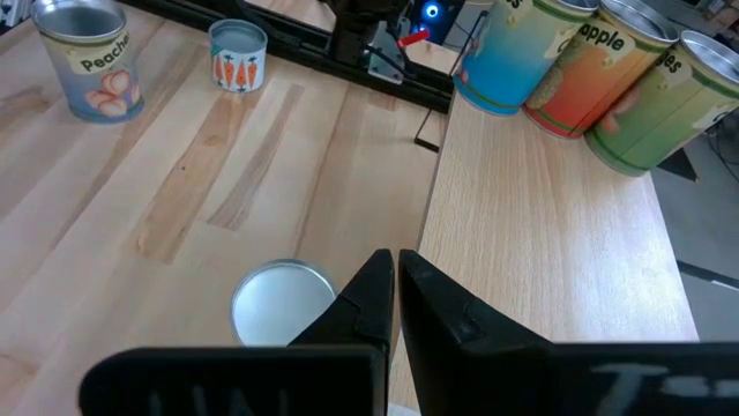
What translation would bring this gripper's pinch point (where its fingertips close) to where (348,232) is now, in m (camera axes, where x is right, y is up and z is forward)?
(-0.029, -0.007, 0.278)

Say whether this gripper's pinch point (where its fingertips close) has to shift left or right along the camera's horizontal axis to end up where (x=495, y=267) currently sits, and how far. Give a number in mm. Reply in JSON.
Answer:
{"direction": "right", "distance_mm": 68}

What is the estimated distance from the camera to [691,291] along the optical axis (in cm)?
174.9

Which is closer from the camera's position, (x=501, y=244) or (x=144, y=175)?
(x=501, y=244)

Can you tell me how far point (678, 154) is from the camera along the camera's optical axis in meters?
2.538

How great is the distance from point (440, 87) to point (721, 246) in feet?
7.874

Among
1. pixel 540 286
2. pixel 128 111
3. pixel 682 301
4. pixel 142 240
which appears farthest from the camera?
pixel 128 111

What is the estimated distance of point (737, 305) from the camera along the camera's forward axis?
5.869 ft

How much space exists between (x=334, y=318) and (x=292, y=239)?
0.305 meters

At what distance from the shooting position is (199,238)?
338 millimetres

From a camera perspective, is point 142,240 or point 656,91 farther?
point 142,240

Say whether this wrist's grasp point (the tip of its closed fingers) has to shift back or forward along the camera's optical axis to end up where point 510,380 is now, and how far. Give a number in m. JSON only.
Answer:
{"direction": "back", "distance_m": 0.067}

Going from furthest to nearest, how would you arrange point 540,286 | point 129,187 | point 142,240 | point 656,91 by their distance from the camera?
point 129,187 → point 142,240 → point 656,91 → point 540,286

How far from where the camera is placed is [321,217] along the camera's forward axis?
389 mm

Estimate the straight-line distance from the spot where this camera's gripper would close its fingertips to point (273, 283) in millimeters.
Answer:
149

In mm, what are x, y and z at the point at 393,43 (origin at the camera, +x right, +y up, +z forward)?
(39, 241, 547)

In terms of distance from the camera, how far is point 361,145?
46.9 centimetres

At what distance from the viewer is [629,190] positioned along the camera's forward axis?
318mm

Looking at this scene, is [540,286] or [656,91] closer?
[540,286]

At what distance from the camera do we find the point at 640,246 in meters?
0.280

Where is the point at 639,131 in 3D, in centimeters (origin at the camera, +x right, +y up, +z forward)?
(22.2, 6.3, 30.3)

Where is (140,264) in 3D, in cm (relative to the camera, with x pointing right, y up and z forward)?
(-18.8, -4.6, 31.1)

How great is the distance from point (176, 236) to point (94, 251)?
0.062 meters

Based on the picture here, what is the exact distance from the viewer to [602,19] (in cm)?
26.9

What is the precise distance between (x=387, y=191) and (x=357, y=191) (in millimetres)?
37

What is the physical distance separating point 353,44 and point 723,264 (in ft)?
8.001

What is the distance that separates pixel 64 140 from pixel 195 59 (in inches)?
7.27
